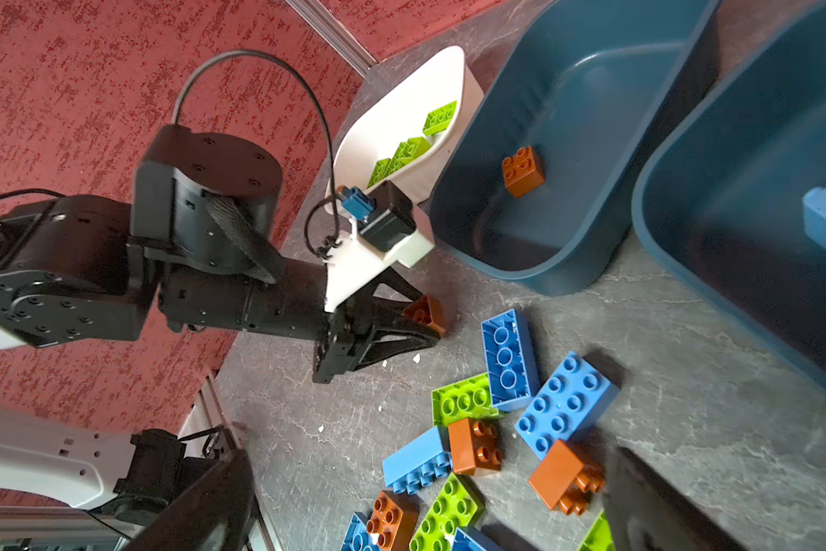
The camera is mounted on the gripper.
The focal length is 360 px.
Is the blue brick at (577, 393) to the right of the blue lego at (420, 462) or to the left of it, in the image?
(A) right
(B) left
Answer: A
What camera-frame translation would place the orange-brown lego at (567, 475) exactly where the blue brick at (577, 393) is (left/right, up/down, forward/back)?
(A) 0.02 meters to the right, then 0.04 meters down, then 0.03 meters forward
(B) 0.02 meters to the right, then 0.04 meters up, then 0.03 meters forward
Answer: B
